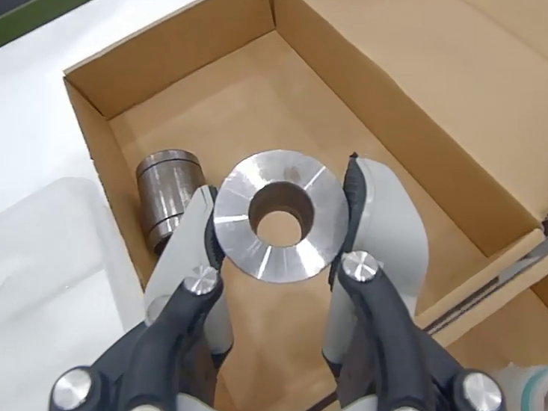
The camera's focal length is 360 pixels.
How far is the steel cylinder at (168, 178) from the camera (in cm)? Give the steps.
True span ~ 6.4 cm
Edge pixels: (140, 224), (186, 151)
Span in the image = sqrt((186 - 140)**2 + (224 - 151)**2) = 86 px
Depth = focal length * true span / span in the image = 360 * 6.4 / 86 = 26.8 cm
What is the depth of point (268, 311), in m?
0.259
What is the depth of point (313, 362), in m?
0.240
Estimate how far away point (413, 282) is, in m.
0.095
